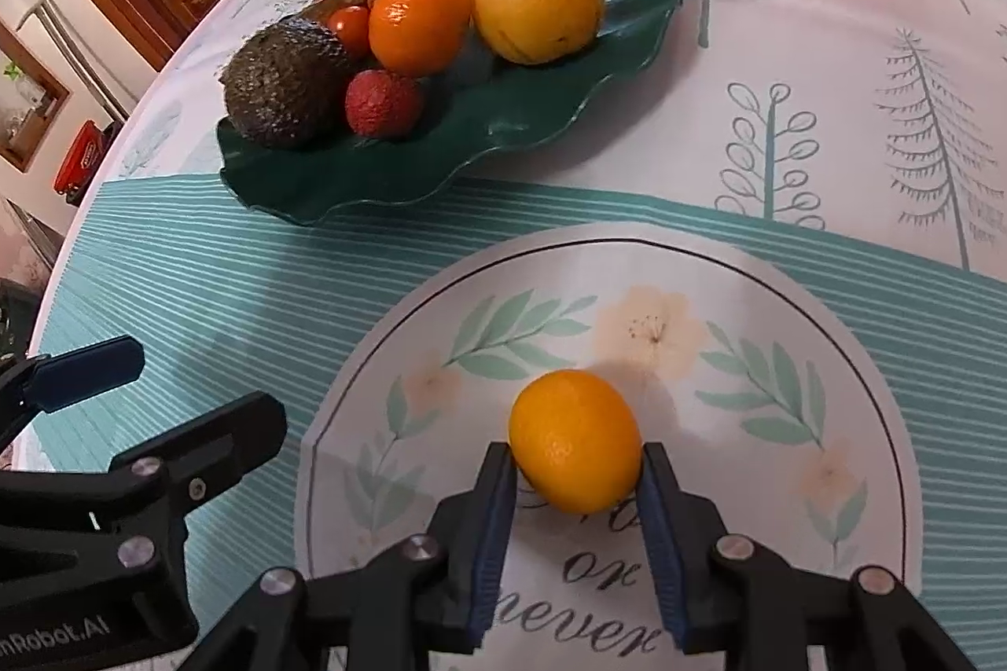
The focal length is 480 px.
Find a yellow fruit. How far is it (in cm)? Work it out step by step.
Position in the image: (575, 441)
Opposite edges: (536, 380), (617, 501)
Apparent size = √((617 - 536)² + (501 - 380)²) = 146 px
Real size ≈ 3.5 cm
Distance = focal length × real size / apparent size = 480 × 3.5 / 146 = 11.5 cm
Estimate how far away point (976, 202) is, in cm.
13.7
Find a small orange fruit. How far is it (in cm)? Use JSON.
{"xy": [417, 22], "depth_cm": 14.2}
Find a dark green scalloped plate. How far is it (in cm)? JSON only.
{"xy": [523, 107], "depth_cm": 16.8}
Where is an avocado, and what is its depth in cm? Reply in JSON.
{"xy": [287, 82], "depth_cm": 14.7}
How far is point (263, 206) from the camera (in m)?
0.15
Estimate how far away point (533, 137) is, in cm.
14.3
